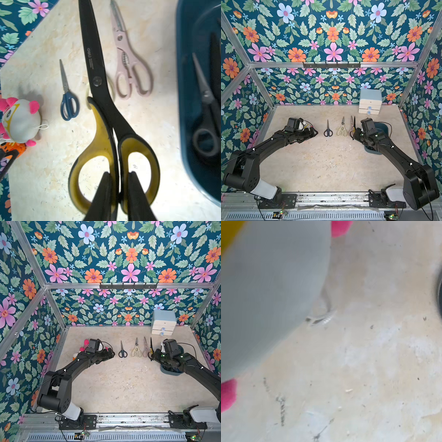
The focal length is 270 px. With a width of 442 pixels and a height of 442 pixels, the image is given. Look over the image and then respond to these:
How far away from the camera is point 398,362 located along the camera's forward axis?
7.88 inches

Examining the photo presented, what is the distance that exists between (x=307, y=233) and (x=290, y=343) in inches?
3.33

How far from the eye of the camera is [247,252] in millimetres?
100

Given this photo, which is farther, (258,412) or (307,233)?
(258,412)

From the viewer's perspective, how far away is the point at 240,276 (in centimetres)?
10.1

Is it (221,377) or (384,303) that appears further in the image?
(384,303)

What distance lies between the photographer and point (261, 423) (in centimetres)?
18.3

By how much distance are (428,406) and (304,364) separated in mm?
99

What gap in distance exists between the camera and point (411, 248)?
0.199 metres

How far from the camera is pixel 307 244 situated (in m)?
0.112

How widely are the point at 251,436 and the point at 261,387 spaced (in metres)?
0.026

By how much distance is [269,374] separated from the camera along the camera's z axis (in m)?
0.183

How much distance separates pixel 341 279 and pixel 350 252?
0.019 metres

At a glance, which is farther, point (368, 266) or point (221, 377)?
point (368, 266)

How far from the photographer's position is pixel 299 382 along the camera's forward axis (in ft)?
0.612

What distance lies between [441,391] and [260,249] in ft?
0.560

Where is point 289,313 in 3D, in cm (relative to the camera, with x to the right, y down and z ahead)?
(-1.4, -0.7, 11.5)

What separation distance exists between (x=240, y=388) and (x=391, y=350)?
0.093 m

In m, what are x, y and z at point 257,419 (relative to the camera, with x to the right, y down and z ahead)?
(-0.038, 0.046, 0.183)

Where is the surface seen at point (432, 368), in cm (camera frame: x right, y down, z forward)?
(7.9, 2.8, 20.7)

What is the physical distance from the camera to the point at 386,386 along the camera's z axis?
19.9 centimetres
